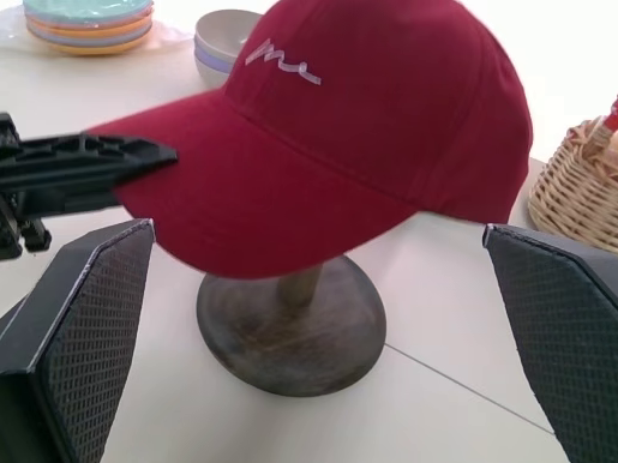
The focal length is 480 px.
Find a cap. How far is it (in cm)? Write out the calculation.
Location: (370, 108)
Edge pixels: (178, 156), (517, 77)
Span in the image = √((517 − 178)² + (156 − 77)²) = 348 px
True span ≈ 16.8 cm
Distance = focal length × true span ÷ span in the image = 480 × 16.8 ÷ 348 = 23.2 cm
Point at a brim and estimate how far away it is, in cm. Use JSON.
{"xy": [247, 208], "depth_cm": 21.0}
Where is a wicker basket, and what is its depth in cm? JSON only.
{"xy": [586, 193], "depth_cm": 42.2}
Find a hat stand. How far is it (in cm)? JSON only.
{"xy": [300, 334], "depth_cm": 34.6}
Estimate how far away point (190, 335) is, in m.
0.347
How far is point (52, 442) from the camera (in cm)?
6.2
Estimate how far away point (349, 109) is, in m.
0.218
